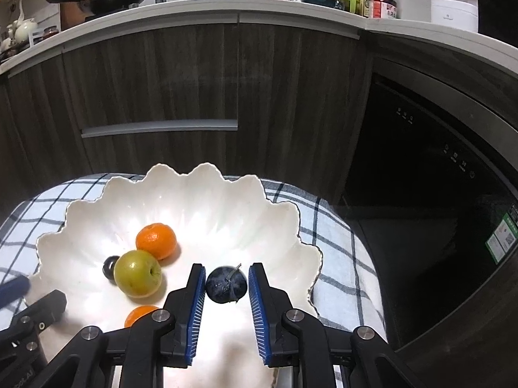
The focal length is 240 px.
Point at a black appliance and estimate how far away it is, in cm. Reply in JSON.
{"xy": [428, 193], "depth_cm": 35.9}
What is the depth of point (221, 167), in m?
0.836
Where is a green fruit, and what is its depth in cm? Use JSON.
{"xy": [138, 277], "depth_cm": 20.1}
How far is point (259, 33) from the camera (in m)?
0.531
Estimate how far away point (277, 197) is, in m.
0.342
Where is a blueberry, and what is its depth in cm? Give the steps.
Location: (226, 284)
Edge pixels: (222, 266), (228, 302)
Span in pixels = √((228 - 222)² + (302 - 266)²) = 36 px
Physical span ≈ 1.9 cm
Distance from the camera = focal length · physical span / span in pixels = 240 · 1.9 / 36 = 12.7 cm
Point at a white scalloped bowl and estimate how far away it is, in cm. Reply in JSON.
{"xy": [224, 223], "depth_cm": 28.2}
